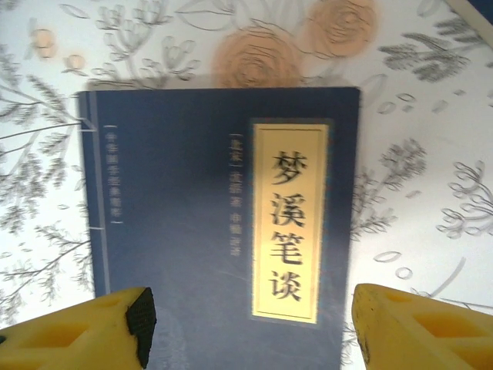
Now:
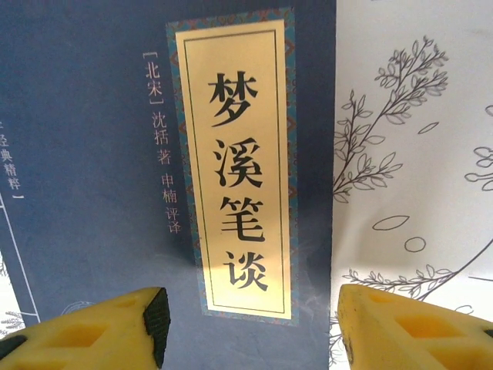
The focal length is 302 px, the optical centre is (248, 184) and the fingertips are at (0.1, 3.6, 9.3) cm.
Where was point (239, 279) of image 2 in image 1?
[279, 292]
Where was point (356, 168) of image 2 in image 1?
[365, 217]
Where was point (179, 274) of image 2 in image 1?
[234, 286]
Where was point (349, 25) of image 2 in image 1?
[364, 127]
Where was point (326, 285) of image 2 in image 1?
[342, 299]
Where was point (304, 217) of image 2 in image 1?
[330, 249]
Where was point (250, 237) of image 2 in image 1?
[291, 261]
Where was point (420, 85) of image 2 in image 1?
[408, 167]
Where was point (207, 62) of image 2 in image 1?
[274, 143]
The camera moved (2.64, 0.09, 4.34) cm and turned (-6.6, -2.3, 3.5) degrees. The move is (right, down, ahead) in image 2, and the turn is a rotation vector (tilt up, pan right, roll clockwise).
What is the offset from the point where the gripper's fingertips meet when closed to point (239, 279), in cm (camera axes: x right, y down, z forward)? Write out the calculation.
In image 1: (279, 292)
Lens distortion: small
Without the rotation = (279, 292) rotated by (6.6, 2.3, -3.5) degrees = (295, 252)
Parallax in x = 295 - 239 = 56 px
Pixels from centre = 295 - 248 = 47 px
Depth = (focal length * move right - pixels from centre * move ahead) / parallax = (302 * 2.64 - 47 * 4.34) / 56 = (797.28 - 203.98) / 56 = 593.3 / 56 = 10.6 cm
Right of the camera = (x - centre x) * depth / focal length = (239 - 248) * 10.6 / 302 = -0.3 cm
Down from the camera = (y - centre y) * depth / focal length = (279 - 184) * 10.6 / 302 = 3.3 cm
Offset = (right, down, depth) - fingertips = (-0.3, 3.3, 10.6) - (0.1, 3.6, 9.3) = (-0.4, -0.3, 1.3) cm
Between the fingers? maybe
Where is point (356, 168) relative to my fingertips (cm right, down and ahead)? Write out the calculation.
In image 1: (365, 217)
Lens distortion: small
Without the rotation = (365, 217) rotated by (6.6, 2.3, -3.5) degrees = (379, 175)
Parallax in x = 379 - 356 = 23 px
Pixels from centre = 379 - 248 = 131 px
Depth = (focal length * move right - pixels from centre * move ahead) / parallax = (302 * 2.64 - 131 * 4.34) / 23 = (797.28 - 568.54) / 23 = 228.74 / 23 = 9.9 cm
Right of the camera = (x - centre x) * depth / focal length = (356 - 248) * 9.9 / 302 = 3.5 cm
Down from the camera = (y - centre y) * depth / focal length = (168 - 184) * 9.9 / 302 = -0.5 cm
Offset = (right, down, depth) - fingertips = (3.5, -0.5, 9.9) - (0.1, 3.6, 9.3) = (3.4, -4.1, 0.6) cm
Between the fingers? no
